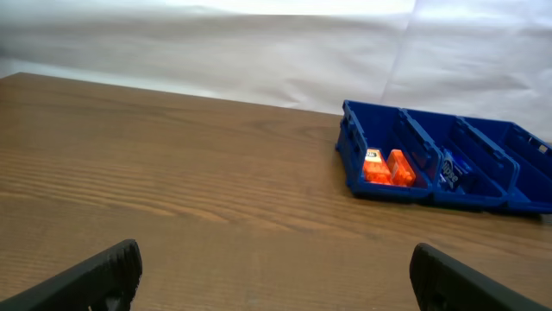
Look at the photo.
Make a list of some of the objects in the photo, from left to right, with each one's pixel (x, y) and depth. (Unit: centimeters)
1. blue plastic bin: [363, 125], 46.9 cm
2. orange box: [375, 169], 39.1 cm
3. orange box: [402, 174], 37.0 cm
4. dark blue packet: [455, 173], 41.0 cm
5. blue plastic bin: [497, 173], 36.8 cm
6. blue plastic bin: [531, 192], 41.2 cm

